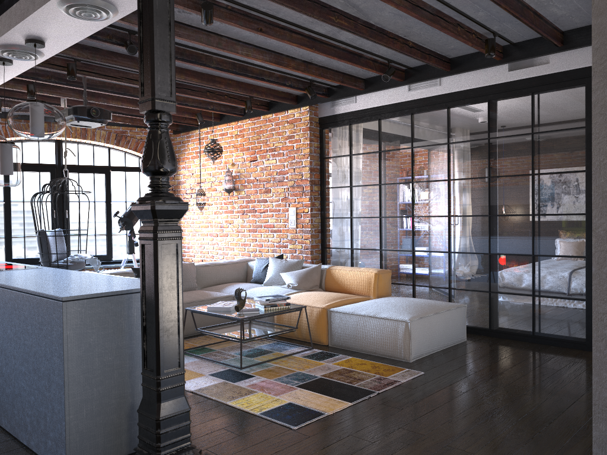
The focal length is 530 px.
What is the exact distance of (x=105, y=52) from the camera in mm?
4714

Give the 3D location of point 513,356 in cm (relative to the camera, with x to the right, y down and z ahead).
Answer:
(177, 106, 443)

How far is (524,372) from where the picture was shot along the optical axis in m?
3.97

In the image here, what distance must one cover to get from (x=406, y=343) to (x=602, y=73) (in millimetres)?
3462

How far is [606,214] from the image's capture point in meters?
1.07

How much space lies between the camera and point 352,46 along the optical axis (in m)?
4.69

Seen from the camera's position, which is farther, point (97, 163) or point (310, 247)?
point (97, 163)

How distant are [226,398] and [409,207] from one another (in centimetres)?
316

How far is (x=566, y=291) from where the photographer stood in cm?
468

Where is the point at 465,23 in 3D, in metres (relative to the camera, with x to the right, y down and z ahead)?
(1.29, -1.66, 4.20)

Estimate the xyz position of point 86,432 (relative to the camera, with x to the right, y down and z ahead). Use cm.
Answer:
(-102, 95, 247)

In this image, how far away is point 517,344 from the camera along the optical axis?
4.84 meters

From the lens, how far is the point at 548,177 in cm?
476

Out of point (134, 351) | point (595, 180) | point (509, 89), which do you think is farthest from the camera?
point (509, 89)

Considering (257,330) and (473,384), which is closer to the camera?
(473,384)

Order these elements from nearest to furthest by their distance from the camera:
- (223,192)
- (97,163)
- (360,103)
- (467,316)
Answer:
(467,316)
(360,103)
(223,192)
(97,163)

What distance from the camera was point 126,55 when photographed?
486 centimetres

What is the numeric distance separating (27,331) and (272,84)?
12.1 ft

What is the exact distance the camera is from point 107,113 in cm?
530

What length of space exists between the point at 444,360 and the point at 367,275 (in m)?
1.40

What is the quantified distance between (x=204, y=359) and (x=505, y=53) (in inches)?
149

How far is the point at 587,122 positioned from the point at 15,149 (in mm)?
4654

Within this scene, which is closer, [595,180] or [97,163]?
[595,180]
